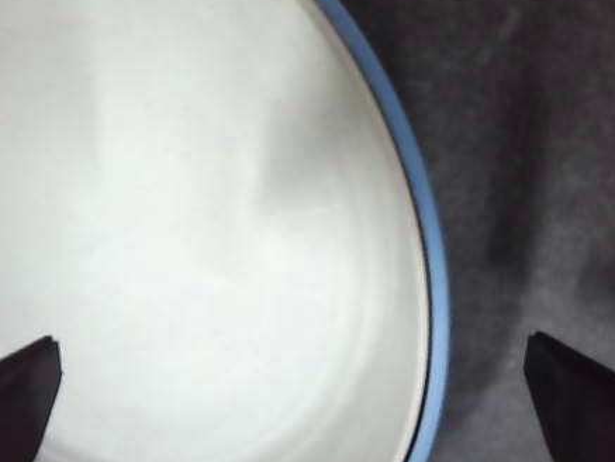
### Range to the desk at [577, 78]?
0.126 m

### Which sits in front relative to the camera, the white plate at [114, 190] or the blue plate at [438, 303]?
the blue plate

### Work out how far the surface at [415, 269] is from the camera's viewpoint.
0.136 m

